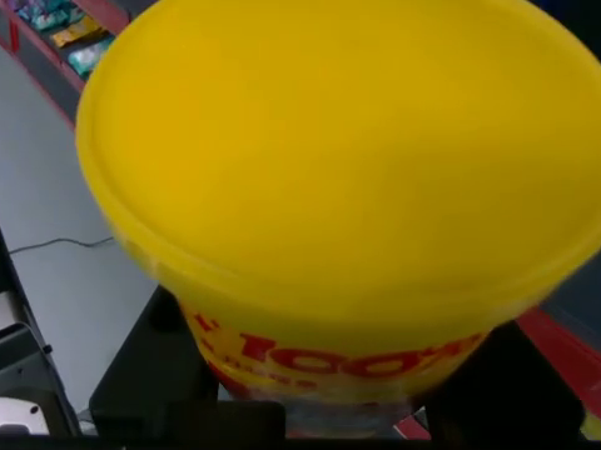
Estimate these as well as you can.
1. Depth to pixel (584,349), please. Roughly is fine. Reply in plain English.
Estimated at 1 ft.
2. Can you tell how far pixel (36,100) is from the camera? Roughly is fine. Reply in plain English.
Looks like 7 ft.
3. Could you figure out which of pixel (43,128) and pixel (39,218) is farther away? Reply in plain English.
It's pixel (43,128).
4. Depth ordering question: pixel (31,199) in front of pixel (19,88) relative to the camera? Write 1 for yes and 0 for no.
1
